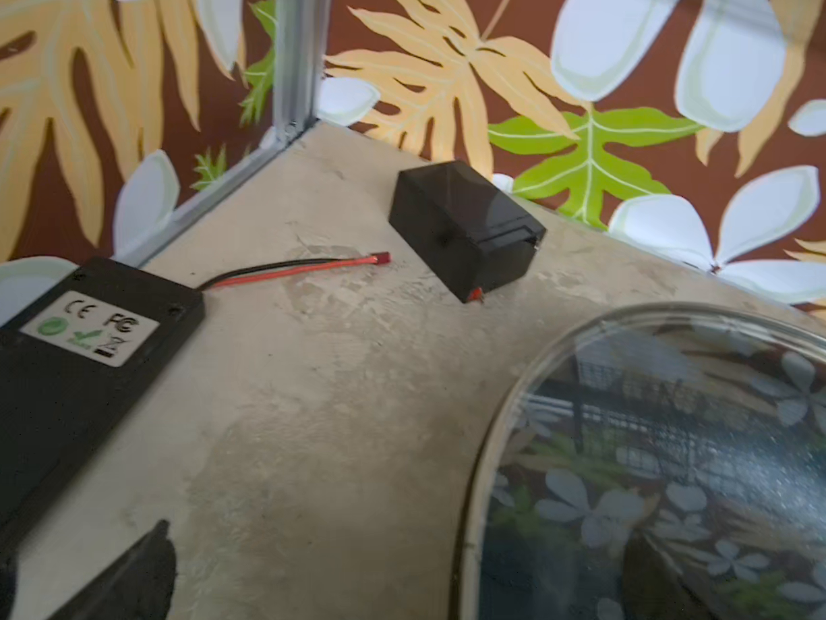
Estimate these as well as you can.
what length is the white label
about 50 mm

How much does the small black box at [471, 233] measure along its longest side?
about 117 mm

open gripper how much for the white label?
about 29 mm

